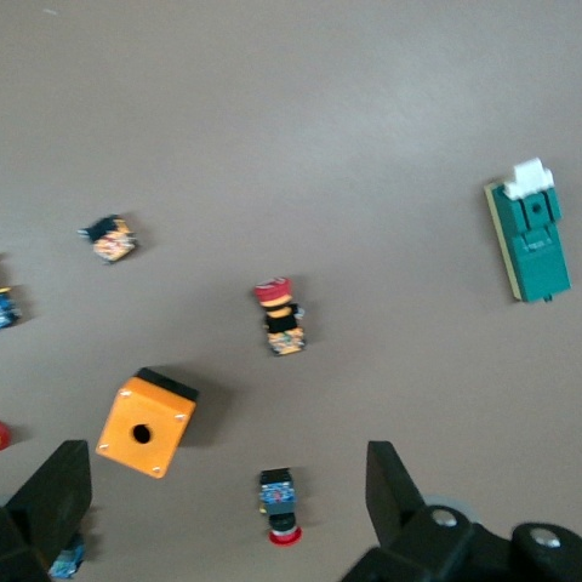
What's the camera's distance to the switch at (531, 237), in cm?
Its depth is about 44.1 centimeters.

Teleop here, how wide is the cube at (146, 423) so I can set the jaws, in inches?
I'd estimate 3.0 inches.

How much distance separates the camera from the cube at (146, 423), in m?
Its depth is about 0.463 meters.

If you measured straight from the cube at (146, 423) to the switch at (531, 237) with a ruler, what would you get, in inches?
Around 16.2 inches.

